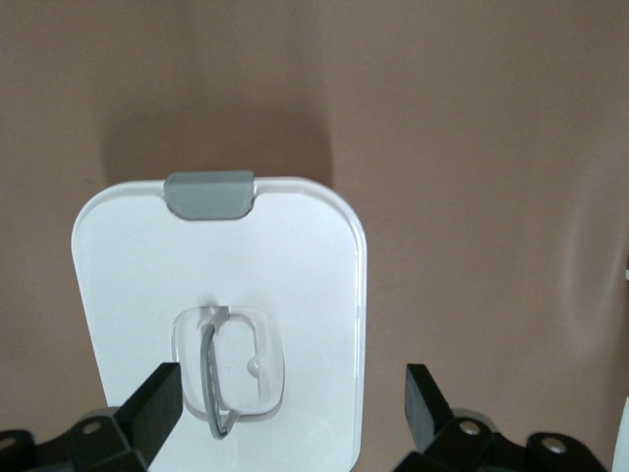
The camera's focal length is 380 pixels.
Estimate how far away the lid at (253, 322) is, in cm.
32.3
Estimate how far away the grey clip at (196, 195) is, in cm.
27.3
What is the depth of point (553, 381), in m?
0.524
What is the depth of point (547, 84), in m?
0.400
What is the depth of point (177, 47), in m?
0.383
